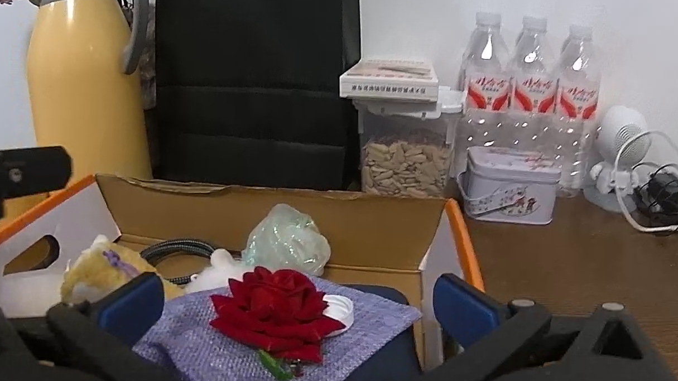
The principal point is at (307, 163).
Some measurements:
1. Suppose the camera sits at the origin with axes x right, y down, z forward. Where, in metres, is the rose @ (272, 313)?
-0.012, 0.059, 0.173
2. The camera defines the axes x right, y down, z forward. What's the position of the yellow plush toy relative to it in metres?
-0.100, 0.045, 0.194
